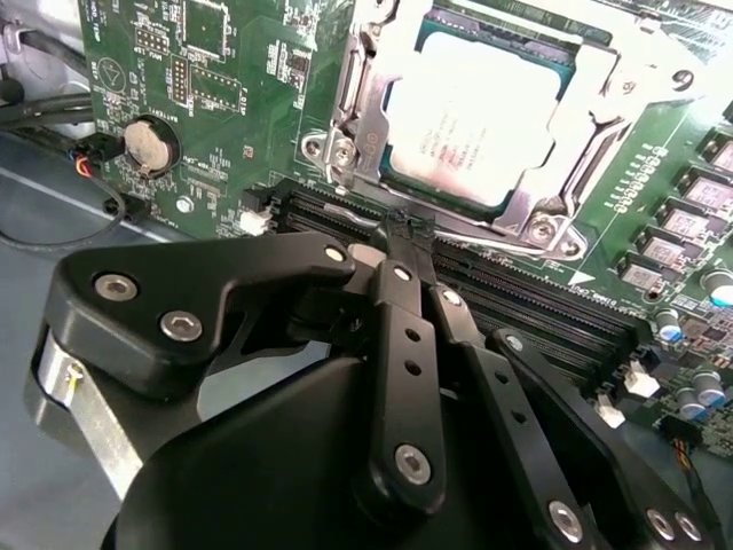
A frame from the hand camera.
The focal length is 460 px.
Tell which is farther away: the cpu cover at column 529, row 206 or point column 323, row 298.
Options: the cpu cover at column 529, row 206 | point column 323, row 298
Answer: the cpu cover at column 529, row 206
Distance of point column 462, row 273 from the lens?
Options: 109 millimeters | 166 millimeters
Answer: 166 millimeters
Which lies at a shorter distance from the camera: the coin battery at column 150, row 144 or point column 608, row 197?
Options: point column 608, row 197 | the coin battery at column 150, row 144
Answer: point column 608, row 197
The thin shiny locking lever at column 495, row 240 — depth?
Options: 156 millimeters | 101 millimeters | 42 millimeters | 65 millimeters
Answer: 156 millimeters
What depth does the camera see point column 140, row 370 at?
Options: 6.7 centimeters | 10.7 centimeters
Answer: 6.7 centimeters
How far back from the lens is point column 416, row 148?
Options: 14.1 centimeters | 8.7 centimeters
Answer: 14.1 centimeters
